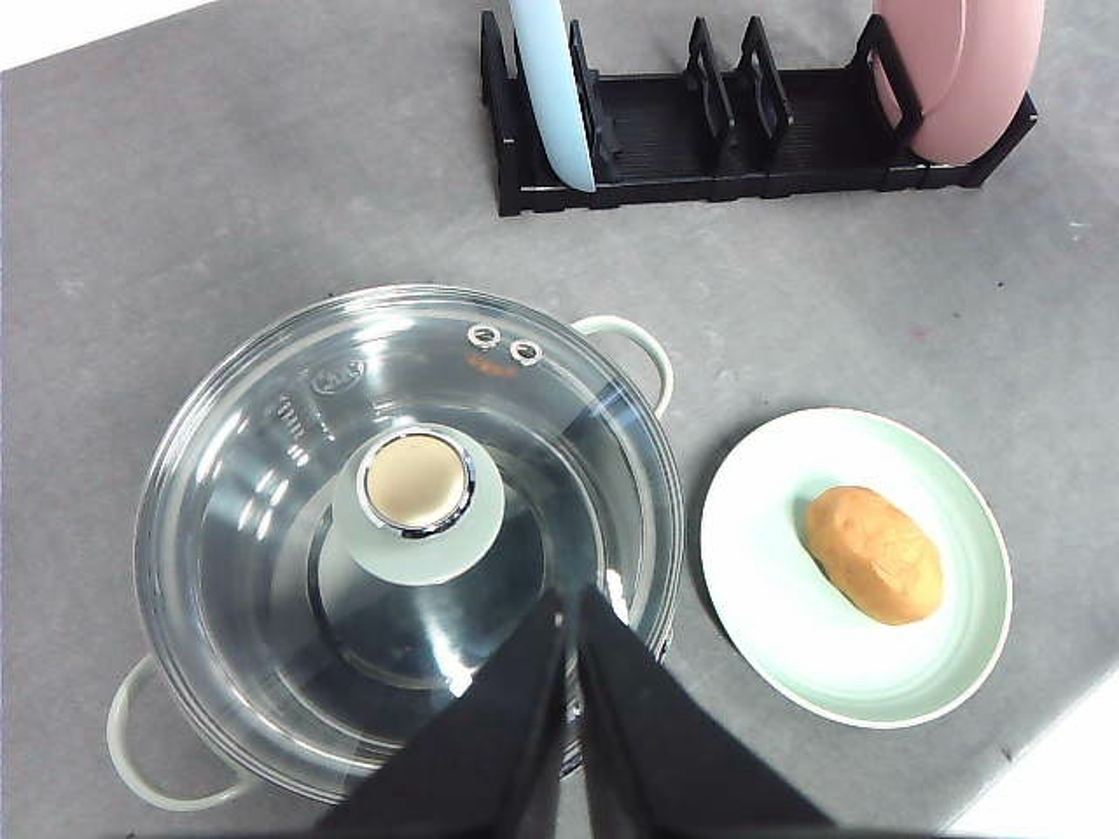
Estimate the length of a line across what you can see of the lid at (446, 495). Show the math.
Actual size ≈ 24.4 cm
Endpoints: (151, 636), (643, 401)
Size in the image = √((643 − 151)² + (636 − 401)²) = 545 px
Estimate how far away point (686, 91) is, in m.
0.66
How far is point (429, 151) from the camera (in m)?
0.62
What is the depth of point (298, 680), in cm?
40.7
